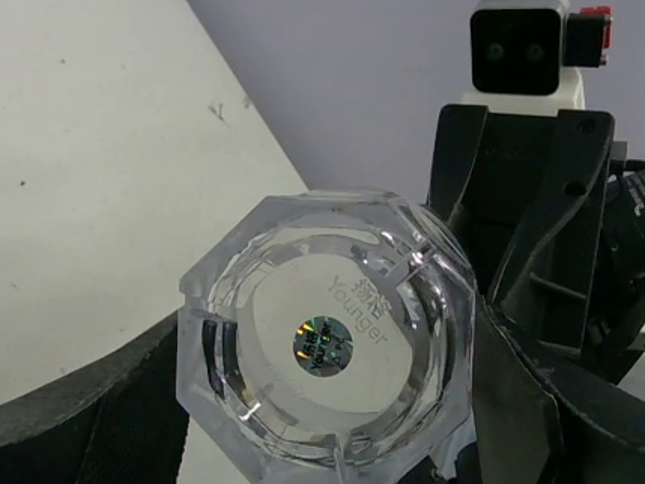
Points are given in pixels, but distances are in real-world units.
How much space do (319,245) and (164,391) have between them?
4.7 cm

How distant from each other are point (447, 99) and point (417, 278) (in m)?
0.664

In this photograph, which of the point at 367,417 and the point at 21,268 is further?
the point at 21,268

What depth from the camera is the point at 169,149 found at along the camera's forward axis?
605 millimetres

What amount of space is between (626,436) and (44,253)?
0.433 meters

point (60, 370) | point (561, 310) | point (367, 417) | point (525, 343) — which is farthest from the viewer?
point (60, 370)

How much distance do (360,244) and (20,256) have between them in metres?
0.350

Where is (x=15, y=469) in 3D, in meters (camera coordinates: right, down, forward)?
(-0.039, 0.029, 0.076)

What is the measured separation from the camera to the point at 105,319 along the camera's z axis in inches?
17.33

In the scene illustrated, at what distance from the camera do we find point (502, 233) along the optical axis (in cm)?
24.4

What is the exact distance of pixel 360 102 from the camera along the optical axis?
80.1 centimetres

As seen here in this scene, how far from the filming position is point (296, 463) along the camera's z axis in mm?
133

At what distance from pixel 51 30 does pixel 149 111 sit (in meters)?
0.110

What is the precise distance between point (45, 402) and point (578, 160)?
0.656 ft

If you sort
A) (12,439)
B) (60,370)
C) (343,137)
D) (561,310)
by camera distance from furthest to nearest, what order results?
(343,137), (60,370), (561,310), (12,439)

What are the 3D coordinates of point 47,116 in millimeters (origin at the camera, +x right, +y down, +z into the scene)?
(-226, -103, 500)

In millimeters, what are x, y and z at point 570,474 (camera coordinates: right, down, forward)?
(31, 29, 71)

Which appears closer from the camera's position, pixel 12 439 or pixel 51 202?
pixel 12 439

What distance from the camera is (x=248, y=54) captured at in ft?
2.775

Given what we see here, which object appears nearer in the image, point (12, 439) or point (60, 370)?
point (12, 439)

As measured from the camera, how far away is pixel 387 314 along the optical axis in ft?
0.440

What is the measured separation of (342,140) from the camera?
2.701 feet

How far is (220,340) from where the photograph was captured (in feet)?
0.458
